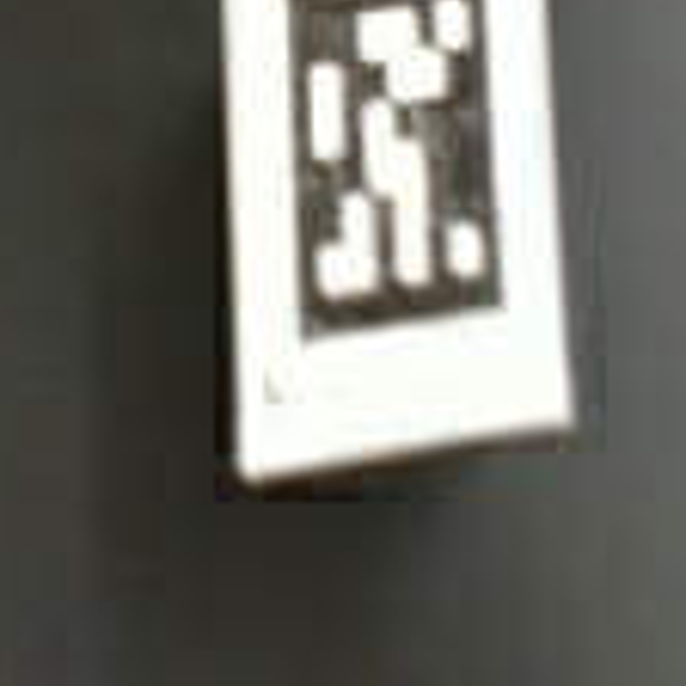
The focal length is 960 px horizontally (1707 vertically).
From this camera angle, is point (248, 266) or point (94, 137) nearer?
point (248, 266)

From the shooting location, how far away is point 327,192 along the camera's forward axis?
9.0 centimetres

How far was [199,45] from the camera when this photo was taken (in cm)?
12.1

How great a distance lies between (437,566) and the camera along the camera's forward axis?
0.391 feet

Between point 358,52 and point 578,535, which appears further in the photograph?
point 578,535

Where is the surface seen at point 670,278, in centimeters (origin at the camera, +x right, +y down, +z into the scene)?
(4.0, -0.5, 12.0)

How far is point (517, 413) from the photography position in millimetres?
89

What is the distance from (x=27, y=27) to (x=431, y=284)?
6.1 cm

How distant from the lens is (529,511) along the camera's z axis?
119 millimetres

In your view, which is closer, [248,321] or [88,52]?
[248,321]

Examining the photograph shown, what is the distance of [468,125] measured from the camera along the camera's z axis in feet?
0.30

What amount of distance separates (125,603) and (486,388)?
0.05m

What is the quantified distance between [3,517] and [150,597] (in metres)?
0.02

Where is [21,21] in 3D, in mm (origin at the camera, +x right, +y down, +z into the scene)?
(-41, -23, 121)

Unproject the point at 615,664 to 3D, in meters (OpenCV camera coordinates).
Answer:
(0.033, 0.021, 0.119)

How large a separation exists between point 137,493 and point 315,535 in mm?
22

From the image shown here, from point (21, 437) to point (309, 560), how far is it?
36 millimetres

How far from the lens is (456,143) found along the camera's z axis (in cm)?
9.0

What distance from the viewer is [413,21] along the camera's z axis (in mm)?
91

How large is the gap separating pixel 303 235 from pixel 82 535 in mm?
44

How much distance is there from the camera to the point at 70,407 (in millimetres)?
119
